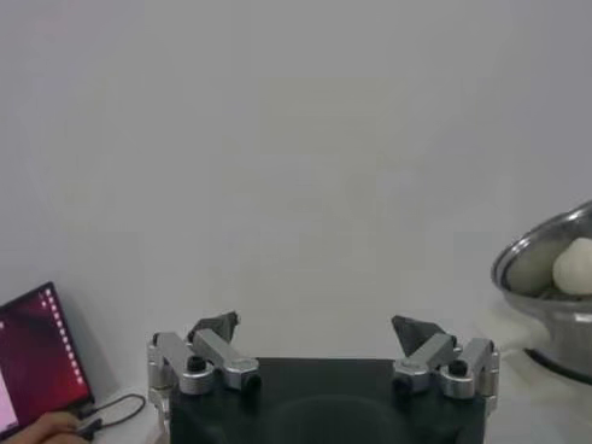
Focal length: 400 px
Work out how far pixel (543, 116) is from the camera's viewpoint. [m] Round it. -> approximately 0.64 metres
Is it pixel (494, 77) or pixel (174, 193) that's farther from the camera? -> pixel (174, 193)
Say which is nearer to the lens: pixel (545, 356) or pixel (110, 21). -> pixel (545, 356)
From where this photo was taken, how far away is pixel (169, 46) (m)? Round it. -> approximately 0.74 metres
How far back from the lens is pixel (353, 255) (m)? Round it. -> approximately 0.73 metres
